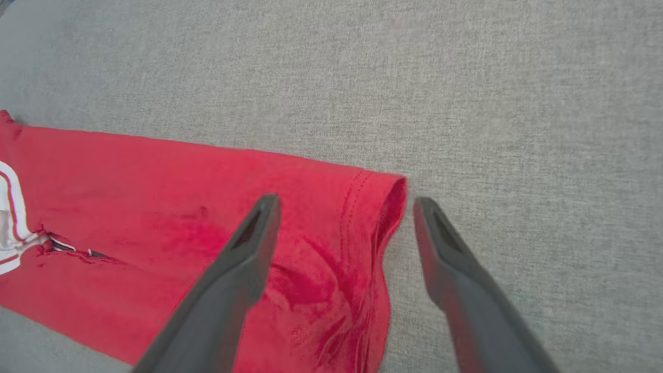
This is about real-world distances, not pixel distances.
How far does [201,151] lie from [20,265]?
21.8cm

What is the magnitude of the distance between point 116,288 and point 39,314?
4.09 inches

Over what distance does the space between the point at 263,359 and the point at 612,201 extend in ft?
0.582

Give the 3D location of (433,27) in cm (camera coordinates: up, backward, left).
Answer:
(8.7, -18.0, -5.6)

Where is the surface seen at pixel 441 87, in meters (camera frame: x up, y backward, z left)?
(0.051, -0.171, -0.057)

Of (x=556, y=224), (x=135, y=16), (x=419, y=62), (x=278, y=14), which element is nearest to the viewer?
(x=556, y=224)

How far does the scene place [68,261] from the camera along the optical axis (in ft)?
0.846

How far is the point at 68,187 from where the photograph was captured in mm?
266

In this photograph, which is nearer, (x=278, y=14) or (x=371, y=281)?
(x=371, y=281)

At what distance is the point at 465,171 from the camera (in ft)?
0.522

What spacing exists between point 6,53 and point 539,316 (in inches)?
24.68

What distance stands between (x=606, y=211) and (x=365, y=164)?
106mm

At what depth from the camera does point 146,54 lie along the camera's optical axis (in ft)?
0.909

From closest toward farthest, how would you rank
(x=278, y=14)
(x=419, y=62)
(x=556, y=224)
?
(x=556, y=224), (x=419, y=62), (x=278, y=14)

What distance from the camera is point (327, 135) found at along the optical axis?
7.54 inches

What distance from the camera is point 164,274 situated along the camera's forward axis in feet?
0.711

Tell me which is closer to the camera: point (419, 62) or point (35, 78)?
point (419, 62)

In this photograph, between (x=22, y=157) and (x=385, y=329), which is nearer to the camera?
(x=385, y=329)

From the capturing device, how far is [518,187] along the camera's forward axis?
0.149 m

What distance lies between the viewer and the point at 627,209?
5.19 inches

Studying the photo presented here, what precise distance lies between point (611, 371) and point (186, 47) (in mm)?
313

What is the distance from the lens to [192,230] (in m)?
0.212

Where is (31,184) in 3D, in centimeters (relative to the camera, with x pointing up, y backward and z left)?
(0.1, -28.8, 26.2)
